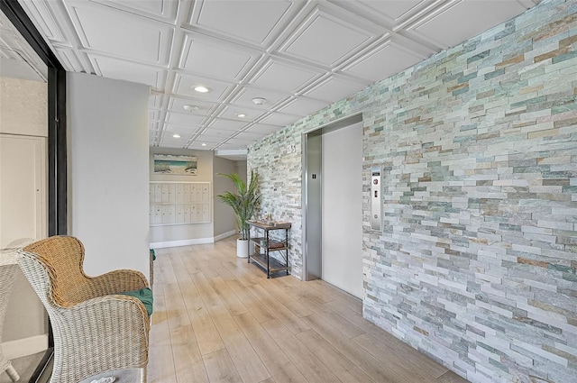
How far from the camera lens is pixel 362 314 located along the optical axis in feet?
9.11

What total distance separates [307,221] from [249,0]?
9.60 feet

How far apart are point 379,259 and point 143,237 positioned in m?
2.41

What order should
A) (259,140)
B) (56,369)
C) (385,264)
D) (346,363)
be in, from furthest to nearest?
(259,140)
(385,264)
(346,363)
(56,369)

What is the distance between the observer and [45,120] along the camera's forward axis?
7.09 ft

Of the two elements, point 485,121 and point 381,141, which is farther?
point 381,141

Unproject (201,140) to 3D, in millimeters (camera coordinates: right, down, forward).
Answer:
(-1849, -1092, 5355)

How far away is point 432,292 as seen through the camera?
6.77 feet

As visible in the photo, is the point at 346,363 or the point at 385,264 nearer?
the point at 346,363

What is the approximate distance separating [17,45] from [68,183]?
1.11 meters

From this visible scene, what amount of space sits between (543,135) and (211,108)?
10.6 ft

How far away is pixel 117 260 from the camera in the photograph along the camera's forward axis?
2479 millimetres

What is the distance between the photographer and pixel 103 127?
243 centimetres

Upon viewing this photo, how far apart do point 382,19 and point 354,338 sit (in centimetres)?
259

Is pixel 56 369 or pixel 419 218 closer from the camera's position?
pixel 56 369

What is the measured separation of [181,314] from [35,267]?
1.80m

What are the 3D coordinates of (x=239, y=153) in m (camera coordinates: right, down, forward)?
(-1.29, -0.99, 6.61)

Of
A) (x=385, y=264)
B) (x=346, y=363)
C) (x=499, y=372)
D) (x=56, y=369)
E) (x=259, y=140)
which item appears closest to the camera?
(x=56, y=369)

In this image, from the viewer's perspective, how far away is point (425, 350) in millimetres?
2107

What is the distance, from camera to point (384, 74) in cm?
237

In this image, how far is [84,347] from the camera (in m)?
1.47

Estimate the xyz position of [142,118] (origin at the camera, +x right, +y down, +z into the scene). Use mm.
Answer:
(-1501, -753, 2598)

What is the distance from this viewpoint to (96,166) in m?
2.40
